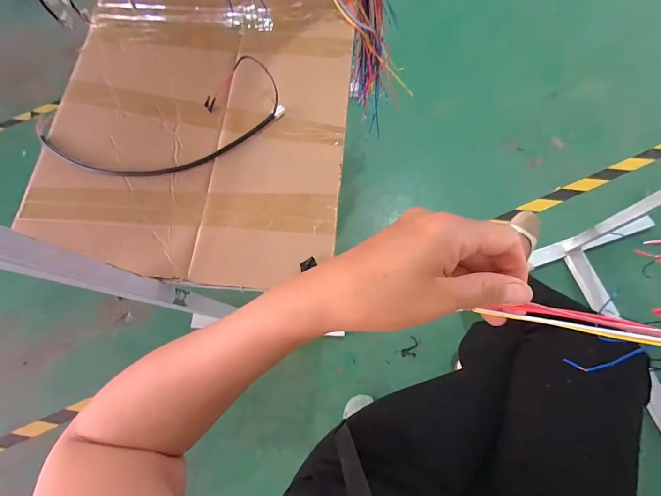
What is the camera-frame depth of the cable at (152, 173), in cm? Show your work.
Edge pixels: (52, 151), (276, 82)
True size parallel to the image plane ≈ 37.3 cm
Apparent size = sqrt((276 - 52)^2 + (151 - 82)^2) = 234 px
Focal length ≈ 320 px
Depth = focal length * true size / apparent size = 320 * 37.3 / 234 = 51.0 cm
